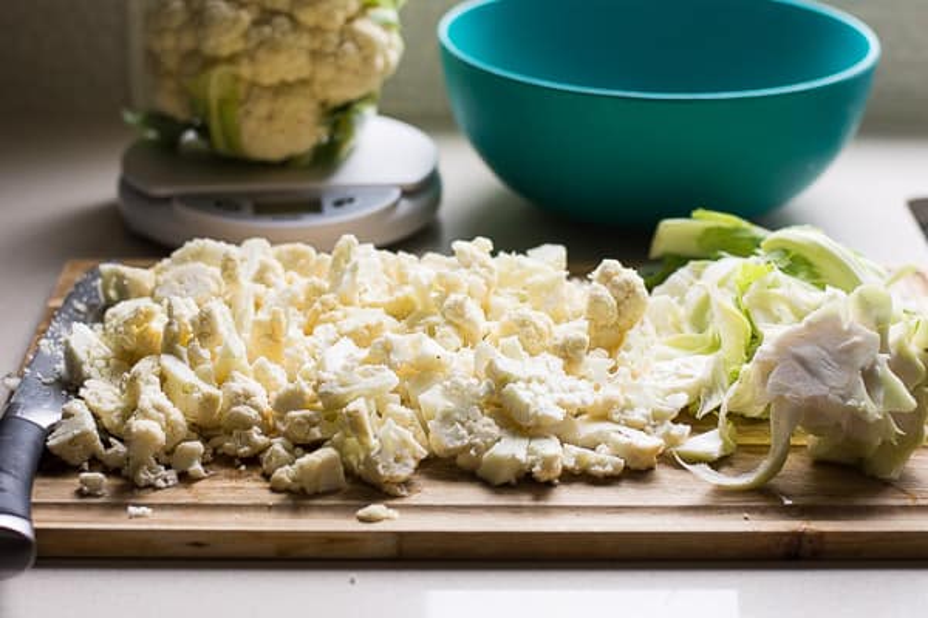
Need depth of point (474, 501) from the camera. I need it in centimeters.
107.8cm
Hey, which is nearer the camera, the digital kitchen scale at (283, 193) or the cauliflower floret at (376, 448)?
the cauliflower floret
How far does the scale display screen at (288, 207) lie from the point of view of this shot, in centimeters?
139.1cm
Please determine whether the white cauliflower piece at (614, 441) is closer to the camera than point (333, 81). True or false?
true
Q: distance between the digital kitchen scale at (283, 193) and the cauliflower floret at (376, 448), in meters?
0.346m
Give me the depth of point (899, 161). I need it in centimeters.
158.7cm
